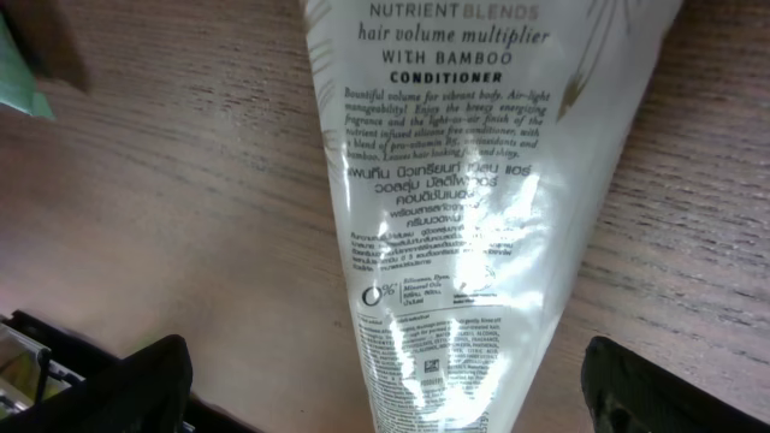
left/right + up/down from the tool axis to the green wipes pack
Options: right 0.14 meters / down 0.05 meters | left 0.14 meters / up 0.05 meters | right 0.14 meters / up 0.05 meters | left 0.14 meters / down 0.05 meters
-> left 0.14 meters / up 0.05 meters
Operator question: how far should I jog the arm left/right and up/down to center on the Pantene tube @ column 479, row 92?
Options: right 0.02 meters / up 0.06 meters | right 0.02 meters / down 0.06 meters
-> right 0.02 meters / up 0.06 meters
How much farther forward along the approach axis is the green wipes pack than the fingertips?
Options: 0.08 meters | 0.41 meters | 0.24 meters | 0.14 meters
-> 0.08 meters
How far is the Pantene tube @ column 479, row 92 from me, looking through this camera?
Options: 0.10 meters | 0.06 meters | 0.04 meters | 0.16 meters
-> 0.06 meters
